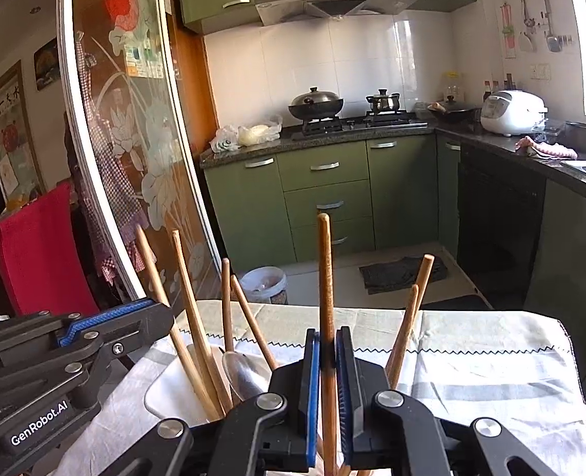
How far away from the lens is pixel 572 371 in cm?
23.3

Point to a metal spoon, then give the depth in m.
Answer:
(243, 377), 0.170 m

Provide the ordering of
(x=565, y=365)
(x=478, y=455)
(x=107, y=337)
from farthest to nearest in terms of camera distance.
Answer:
(x=565, y=365) → (x=107, y=337) → (x=478, y=455)

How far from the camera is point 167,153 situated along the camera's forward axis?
1291 millimetres

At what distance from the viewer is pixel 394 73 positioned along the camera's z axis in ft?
6.09

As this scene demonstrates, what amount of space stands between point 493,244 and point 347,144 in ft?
2.85

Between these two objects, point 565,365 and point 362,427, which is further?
point 565,365

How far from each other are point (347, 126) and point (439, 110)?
53.4 centimetres

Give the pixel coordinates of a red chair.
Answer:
[43, 253]

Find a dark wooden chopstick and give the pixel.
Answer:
[325,278]

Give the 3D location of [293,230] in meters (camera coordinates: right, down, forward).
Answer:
(0.000, -0.043, 1.779)

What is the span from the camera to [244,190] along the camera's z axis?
1.68 metres

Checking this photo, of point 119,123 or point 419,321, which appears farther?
point 119,123

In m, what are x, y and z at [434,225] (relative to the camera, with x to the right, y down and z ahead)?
(0.838, -0.084, 1.751)

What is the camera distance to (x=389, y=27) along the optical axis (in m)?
1.73

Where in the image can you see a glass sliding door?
[130, 141]

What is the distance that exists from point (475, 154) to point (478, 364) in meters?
1.12

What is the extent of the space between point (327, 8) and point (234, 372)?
194.4 centimetres

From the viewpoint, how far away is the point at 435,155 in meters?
1.55

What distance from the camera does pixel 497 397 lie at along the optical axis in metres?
0.25

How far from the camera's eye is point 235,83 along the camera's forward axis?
75.35 inches
